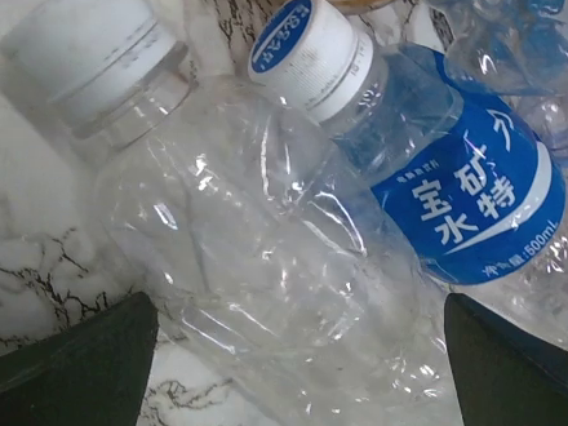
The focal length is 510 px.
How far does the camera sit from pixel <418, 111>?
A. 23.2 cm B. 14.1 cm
B.
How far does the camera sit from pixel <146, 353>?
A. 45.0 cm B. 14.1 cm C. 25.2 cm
B.
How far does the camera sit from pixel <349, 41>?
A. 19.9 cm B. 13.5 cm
B.
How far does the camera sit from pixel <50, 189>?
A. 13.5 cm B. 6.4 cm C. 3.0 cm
A.
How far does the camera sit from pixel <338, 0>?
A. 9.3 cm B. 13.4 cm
B.
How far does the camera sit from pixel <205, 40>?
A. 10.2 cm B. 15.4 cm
B.
